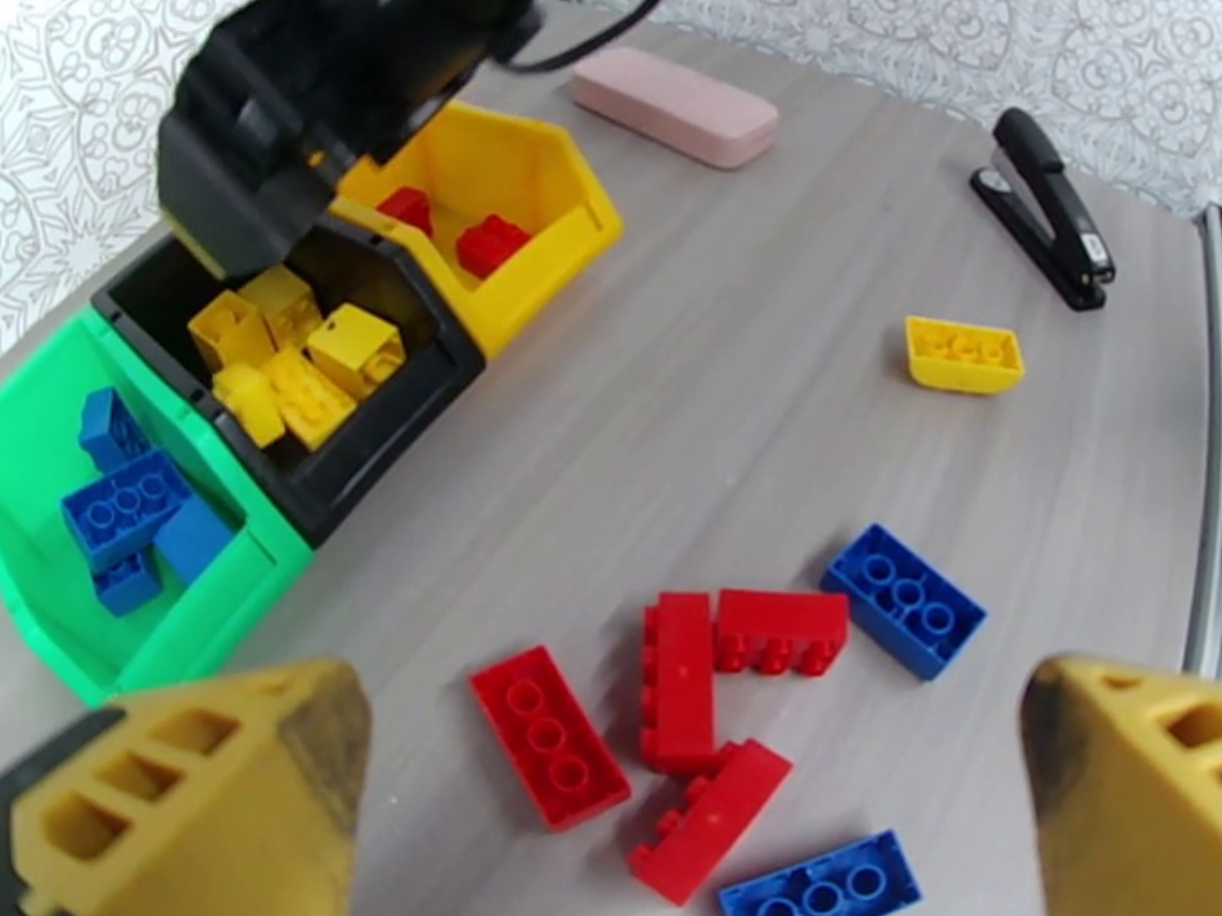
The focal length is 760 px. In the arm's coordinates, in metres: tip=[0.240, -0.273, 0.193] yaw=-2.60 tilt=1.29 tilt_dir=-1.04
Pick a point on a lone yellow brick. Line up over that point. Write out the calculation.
Lone yellow brick: at (965, 353)
Where the gripper would land: (662, 859)
Gap right in the picture ≈ 0.157 m
Gap up in the picture ≈ 0.241 m
Picture right, in the arm's axes = (cos(yaw), sin(yaw)) = (cos(-2.60), sin(-2.60)) = (-0.857, -0.516)
Picture up, in the arm's axes = (-sin(yaw), cos(yaw)) = (0.516, -0.857)
Move = gap right · picture right + gap up · picture up = 0.157 · (-0.857, -0.516) + 0.241 · (0.516, -0.857) = (-0.010, -0.288) m
New position = tip + move = (0.240, -0.273) + (-0.010, -0.288) = (0.230, -0.561) m
Distance to move = √((-0.010)² + (-0.288)²) = 0.288 m
Lined up to begin with (within 0.02 m)? 0.288 ≥ 0.02, so no
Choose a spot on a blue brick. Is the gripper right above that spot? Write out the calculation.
Blue brick: at (902, 596)
Where the gripper would land: (662, 859)
Gap right in the picture ≈ 0.097 m
Gap up in the picture ≈ 0.107 m
Picture right, in the arm's axes = (cos(yaw), sin(yaw)) = (cos(-2.60), sin(-2.60)) = (-0.857, -0.516)
Picture up, in the arm's axes = (-sin(yaw), cos(yaw)) = (0.516, -0.857)
Move = gap right · picture right + gap up · picture up = 0.097 · (-0.857, -0.516) + 0.107 · (0.516, -0.857) = (-0.028, -0.142) m
New position = tip + move = (0.240, -0.273) + (-0.028, -0.142) = (0.212, -0.415) m
Distance to move = √((-0.028)² + (-0.142)²) = 0.145 m
Lined up (within 0.02 m)? 0.145 ≥ 0.02, so no
